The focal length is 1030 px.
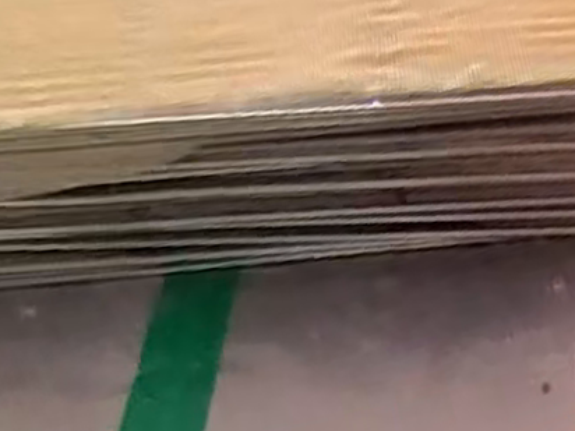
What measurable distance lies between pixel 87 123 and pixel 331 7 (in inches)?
6.31

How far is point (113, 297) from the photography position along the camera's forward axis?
0.611 meters

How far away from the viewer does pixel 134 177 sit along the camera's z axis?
1.860 feet

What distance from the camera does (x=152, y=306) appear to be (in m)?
0.601

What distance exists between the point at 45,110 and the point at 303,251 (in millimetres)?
161

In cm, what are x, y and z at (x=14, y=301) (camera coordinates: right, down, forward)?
(-15.3, 4.8, 61.2)

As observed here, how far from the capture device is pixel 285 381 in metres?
0.545

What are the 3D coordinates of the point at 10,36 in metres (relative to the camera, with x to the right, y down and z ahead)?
(-0.163, -0.107, 0.631)

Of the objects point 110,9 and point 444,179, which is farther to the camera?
point 110,9

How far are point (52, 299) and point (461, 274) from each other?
234mm

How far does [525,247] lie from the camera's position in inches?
22.57

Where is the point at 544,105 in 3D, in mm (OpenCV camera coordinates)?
(134, -57, 523)

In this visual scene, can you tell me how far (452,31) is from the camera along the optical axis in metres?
0.568

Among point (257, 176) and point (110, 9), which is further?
point (110, 9)

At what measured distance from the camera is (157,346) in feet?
1.872

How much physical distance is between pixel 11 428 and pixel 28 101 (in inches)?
6.70

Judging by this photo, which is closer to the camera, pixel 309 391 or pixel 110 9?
pixel 309 391

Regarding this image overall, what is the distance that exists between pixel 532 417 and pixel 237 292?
0.186m

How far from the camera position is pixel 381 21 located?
58.9 cm

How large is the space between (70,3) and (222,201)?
18.1cm

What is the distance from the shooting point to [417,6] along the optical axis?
23.46 inches
